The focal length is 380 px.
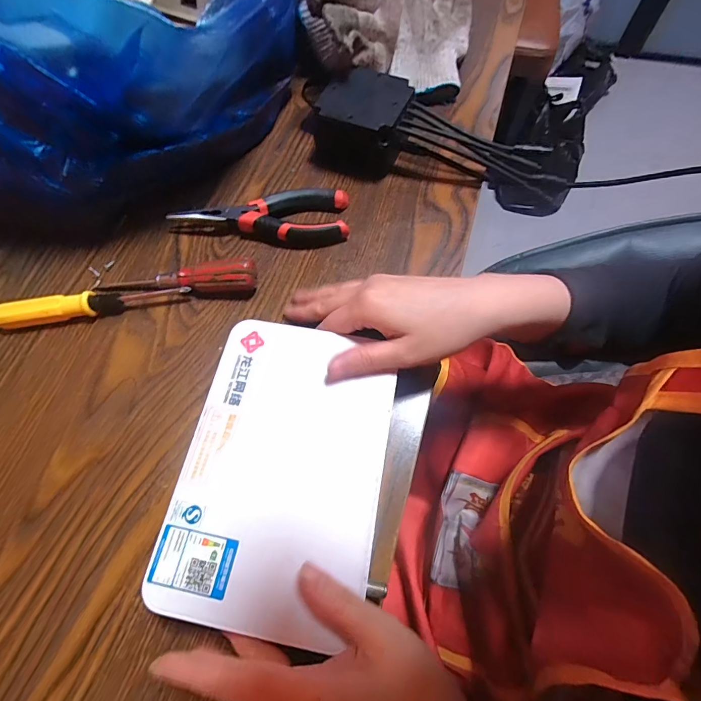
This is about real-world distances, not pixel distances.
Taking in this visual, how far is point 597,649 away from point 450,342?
0.588ft

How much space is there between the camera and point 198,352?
0.302 metres

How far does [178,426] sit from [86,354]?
103mm

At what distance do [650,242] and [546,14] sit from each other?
828mm

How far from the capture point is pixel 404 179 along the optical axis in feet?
1.200

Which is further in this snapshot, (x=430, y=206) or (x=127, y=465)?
(x=430, y=206)

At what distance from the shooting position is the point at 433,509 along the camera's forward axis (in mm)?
444

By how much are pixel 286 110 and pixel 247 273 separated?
0.742 feet

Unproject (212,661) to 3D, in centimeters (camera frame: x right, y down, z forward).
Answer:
(-6.3, 14.2, 17.3)

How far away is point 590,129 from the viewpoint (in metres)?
1.455

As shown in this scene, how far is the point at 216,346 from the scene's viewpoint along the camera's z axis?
30.4 cm

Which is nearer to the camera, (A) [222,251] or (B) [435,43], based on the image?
(A) [222,251]

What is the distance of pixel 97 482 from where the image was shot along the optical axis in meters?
0.266

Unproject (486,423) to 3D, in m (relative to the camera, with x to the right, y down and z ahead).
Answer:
(0.142, 0.077, 0.398)

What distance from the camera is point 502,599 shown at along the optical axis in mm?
325

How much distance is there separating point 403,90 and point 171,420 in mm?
345

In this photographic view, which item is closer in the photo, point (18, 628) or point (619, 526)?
point (18, 628)

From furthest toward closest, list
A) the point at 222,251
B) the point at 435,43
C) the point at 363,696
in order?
the point at 435,43
the point at 222,251
the point at 363,696

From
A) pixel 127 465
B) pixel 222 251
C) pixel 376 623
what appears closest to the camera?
pixel 376 623

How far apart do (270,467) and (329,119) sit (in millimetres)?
298

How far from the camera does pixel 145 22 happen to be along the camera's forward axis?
0.238 metres

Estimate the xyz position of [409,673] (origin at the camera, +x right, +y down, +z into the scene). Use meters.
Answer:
(0.027, 0.150, 0.176)

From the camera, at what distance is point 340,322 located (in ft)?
0.854
